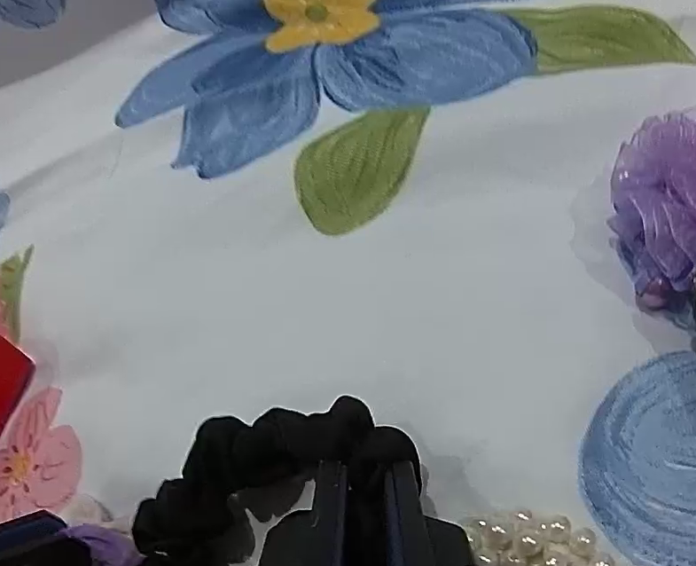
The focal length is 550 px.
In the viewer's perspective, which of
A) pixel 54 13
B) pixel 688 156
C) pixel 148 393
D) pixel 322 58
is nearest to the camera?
pixel 688 156

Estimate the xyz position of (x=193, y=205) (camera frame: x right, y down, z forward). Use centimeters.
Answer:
(-6.5, -3.3, 22.3)

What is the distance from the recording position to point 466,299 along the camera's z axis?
14.7 cm

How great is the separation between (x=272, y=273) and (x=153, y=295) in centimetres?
5.3

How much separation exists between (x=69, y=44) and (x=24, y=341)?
241mm

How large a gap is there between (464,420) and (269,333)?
0.221 feet

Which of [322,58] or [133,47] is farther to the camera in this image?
[133,47]

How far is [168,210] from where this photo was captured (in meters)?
0.229

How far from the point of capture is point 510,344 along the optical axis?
13.4 cm

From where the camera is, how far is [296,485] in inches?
5.19

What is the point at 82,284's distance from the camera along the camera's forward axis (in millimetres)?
228

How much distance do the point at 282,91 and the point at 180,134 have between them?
5.8cm

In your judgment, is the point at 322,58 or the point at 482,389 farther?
the point at 322,58

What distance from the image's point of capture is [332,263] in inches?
6.81

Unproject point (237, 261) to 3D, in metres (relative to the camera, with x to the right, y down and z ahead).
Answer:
(-0.039, -0.008, 0.191)

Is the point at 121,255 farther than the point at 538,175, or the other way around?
the point at 121,255

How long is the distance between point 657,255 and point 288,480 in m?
0.110

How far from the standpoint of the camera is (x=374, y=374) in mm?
143

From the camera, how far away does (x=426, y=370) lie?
139 mm

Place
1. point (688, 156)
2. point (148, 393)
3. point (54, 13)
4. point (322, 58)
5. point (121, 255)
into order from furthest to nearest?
point (54, 13), point (322, 58), point (121, 255), point (148, 393), point (688, 156)

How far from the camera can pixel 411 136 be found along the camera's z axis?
0.196 metres

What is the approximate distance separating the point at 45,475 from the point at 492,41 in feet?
0.832

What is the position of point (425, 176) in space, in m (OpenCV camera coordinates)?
(0.026, -0.036, 0.182)
